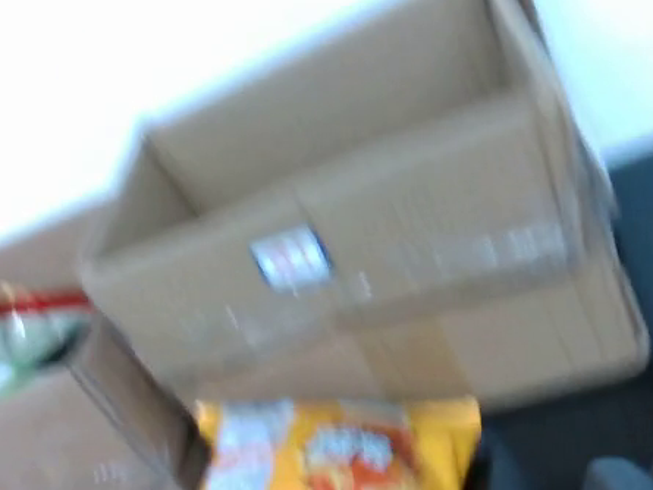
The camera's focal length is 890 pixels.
real distance the point at x=24, y=302 to the point at x=389, y=483 ... 36.8 centimeters
real distance the point at x=322, y=458 to the point at x=87, y=474 ... 18.4 centimeters
real distance the point at x=395, y=272 to the point at x=143, y=355 ... 17.6 centimeters
depth difference (the point at x=112, y=361 farther than the point at x=322, y=458) ... 7.5 centimeters
the point at x=24, y=302 camera distance ... 70.9 centimeters
the point at x=87, y=474 depth estimate ... 58.0 centimeters
